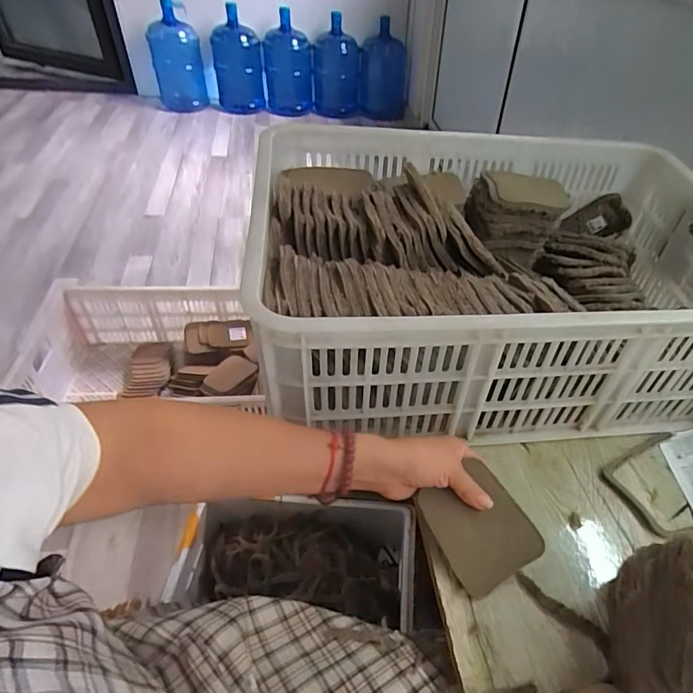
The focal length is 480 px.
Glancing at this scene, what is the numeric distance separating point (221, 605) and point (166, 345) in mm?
1230

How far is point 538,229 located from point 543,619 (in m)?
0.531

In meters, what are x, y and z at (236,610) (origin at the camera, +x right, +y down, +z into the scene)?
(-0.096, 0.237, 0.428)

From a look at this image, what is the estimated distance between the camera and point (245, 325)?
1.495 m

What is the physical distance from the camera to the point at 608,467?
20.79 inches

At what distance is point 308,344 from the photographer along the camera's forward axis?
0.419 metres

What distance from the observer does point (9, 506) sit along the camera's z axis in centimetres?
25.6

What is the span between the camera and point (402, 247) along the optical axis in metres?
0.538

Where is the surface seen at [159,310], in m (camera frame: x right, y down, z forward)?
(-0.525, -0.096, 1.490)

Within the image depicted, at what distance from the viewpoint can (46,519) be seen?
0.902 feet

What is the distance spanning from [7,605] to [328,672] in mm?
272

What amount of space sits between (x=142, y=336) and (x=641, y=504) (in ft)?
4.638

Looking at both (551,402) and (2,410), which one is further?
(551,402)

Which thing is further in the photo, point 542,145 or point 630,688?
point 542,145

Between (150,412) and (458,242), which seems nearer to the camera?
(150,412)

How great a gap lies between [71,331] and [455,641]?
147.1 centimetres

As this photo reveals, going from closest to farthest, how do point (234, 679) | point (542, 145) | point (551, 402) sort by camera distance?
point (234, 679) < point (551, 402) < point (542, 145)

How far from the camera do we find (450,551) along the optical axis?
43.9cm

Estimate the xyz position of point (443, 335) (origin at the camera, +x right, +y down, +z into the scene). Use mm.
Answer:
(86, -9, 413)

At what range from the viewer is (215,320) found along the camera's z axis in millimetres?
1493

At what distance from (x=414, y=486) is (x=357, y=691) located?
179 millimetres

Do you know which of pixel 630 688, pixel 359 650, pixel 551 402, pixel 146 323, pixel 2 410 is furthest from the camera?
pixel 146 323

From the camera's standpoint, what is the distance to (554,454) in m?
0.544
